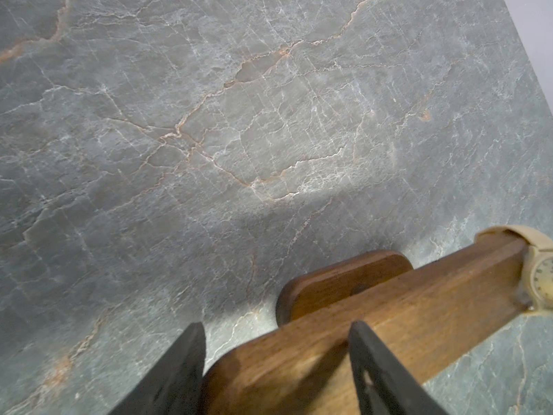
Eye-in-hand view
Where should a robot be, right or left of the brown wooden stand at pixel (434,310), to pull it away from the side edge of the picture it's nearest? left
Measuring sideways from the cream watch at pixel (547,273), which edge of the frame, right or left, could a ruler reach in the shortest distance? right
